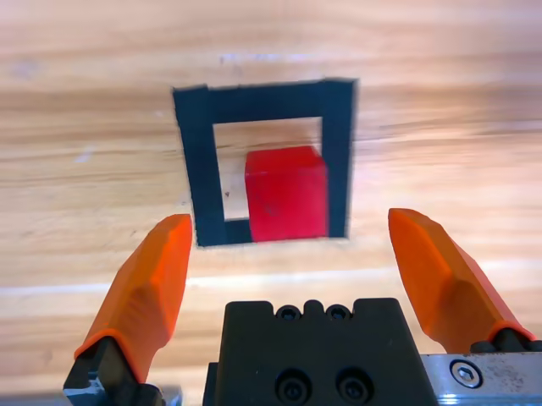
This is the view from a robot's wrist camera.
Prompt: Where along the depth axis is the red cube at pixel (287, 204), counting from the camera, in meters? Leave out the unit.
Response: 0.169

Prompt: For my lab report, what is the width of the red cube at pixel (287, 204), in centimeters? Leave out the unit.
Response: 3.9

